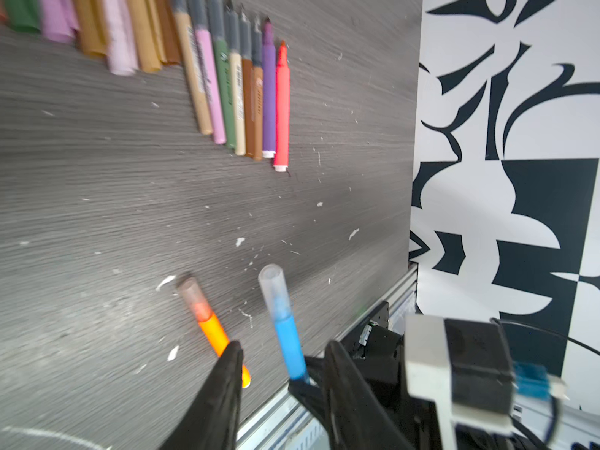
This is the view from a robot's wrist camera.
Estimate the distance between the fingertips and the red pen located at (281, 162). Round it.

20 cm

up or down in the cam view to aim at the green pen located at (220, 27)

Up

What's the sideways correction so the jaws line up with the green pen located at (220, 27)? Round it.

Left: 5 cm

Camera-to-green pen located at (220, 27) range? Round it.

21 cm

